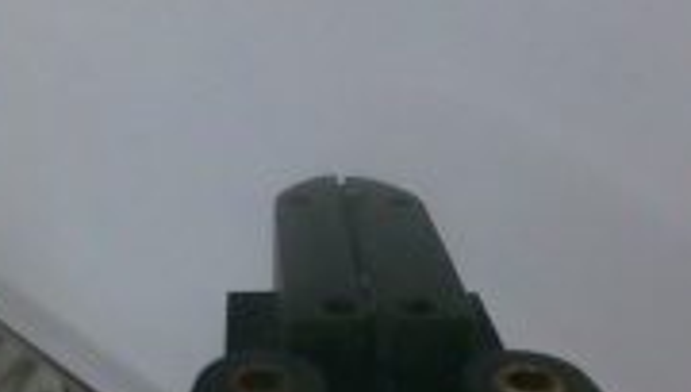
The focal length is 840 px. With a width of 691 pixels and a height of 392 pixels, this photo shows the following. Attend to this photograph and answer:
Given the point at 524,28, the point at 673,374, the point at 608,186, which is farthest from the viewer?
the point at 524,28

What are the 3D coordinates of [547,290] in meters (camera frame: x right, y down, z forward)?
(0.041, 0.020, 0.177)

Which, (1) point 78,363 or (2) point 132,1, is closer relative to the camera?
(1) point 78,363

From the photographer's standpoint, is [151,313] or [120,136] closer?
[151,313]

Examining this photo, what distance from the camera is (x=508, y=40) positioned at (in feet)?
0.680

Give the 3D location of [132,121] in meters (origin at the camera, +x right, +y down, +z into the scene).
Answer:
(-0.053, -0.019, 0.203)

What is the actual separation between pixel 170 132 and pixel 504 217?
0.081 meters

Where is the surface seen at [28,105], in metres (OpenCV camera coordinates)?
(-0.082, -0.023, 0.207)

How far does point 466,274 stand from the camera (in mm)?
180

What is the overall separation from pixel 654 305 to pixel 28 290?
0.440 ft

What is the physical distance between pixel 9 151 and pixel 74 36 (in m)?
0.037

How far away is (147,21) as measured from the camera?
21.8cm

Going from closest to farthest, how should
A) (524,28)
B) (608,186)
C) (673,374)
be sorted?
1. (673,374)
2. (608,186)
3. (524,28)

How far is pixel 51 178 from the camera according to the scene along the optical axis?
0.645 ft

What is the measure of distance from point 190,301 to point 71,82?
7.1 cm

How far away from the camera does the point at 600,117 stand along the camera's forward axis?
7.71 inches

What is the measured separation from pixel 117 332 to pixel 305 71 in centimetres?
7.8

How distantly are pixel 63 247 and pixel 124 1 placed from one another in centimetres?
7.3

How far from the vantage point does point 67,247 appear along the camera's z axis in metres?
0.188

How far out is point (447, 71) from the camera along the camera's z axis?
204 millimetres

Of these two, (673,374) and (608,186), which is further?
(608,186)

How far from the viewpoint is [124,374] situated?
173 millimetres

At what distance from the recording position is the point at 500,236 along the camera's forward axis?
0.183m
